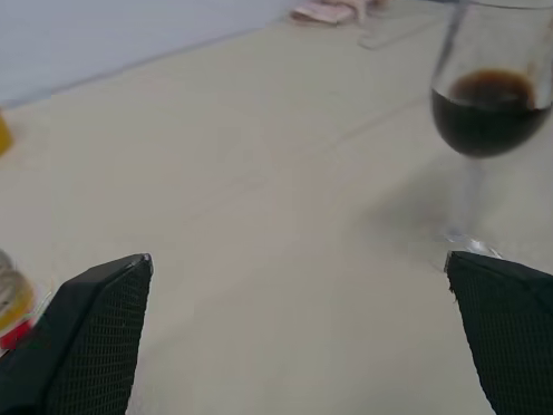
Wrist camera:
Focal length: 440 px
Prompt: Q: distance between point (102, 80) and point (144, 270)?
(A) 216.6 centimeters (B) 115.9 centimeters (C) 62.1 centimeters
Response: C

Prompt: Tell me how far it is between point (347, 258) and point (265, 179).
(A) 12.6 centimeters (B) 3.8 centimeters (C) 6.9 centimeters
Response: A

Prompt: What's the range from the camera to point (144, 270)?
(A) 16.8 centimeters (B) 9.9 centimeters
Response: B

